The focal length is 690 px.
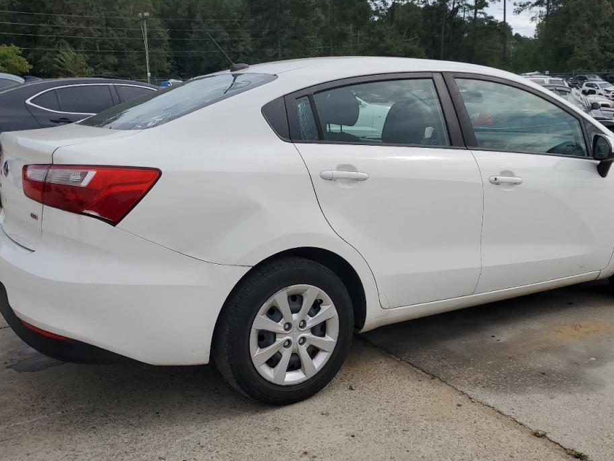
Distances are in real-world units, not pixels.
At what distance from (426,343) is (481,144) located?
1210 mm

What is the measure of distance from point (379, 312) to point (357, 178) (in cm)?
70

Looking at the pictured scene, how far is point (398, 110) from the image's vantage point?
359cm

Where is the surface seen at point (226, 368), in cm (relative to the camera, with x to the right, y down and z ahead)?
(-35, 60, 301)

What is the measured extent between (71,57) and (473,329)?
2974 inches

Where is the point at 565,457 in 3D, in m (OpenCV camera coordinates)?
(1.06, 0.93, 2.74)

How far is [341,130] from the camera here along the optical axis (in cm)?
336

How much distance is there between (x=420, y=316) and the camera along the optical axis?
370 cm

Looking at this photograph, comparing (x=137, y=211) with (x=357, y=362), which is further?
(x=357, y=362)

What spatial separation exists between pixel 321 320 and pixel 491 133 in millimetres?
1510

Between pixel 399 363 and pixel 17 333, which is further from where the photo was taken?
pixel 399 363

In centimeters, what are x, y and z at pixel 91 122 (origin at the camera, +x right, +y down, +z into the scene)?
(-112, -56, 368)

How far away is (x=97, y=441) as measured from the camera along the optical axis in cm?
297

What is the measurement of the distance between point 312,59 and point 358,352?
167 cm

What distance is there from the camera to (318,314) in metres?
3.17

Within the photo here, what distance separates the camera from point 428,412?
3152mm

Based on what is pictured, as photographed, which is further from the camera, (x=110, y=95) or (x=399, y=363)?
(x=110, y=95)

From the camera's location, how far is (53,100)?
8.79 metres

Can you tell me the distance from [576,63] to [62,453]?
257 feet

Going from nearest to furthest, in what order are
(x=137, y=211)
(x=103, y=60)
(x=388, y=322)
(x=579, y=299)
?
1. (x=137, y=211)
2. (x=388, y=322)
3. (x=579, y=299)
4. (x=103, y=60)

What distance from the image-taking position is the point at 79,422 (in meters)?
3.15

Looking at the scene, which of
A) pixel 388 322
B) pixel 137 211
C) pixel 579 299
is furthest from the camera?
pixel 579 299

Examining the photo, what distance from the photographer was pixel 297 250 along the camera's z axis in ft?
10.3
